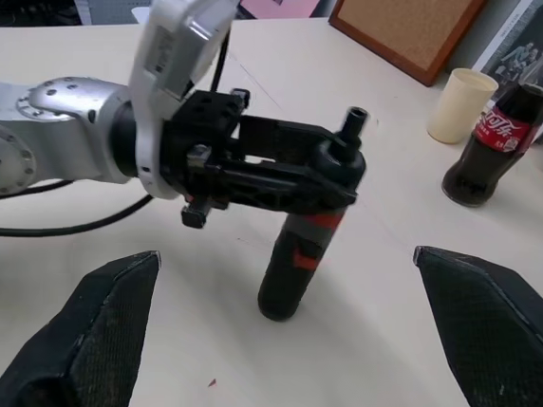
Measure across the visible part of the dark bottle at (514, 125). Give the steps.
True span ≈ 5.0 cm
Opposite edges: (491, 108), (532, 139)
Span in pixels = sqrt((532 - 491)^2 + (139 - 108)^2) = 51 px
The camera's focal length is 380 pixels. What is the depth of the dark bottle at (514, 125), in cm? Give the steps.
Depth = focal length * true span / span in pixels = 380 * 5.0 / 51 = 37.3 cm
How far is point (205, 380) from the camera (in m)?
0.26
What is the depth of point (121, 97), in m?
0.22
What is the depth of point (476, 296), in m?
0.08
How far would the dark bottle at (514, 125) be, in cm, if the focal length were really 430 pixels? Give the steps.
Depth = focal length * true span / span in pixels = 430 * 5.0 / 51 = 42.2 cm
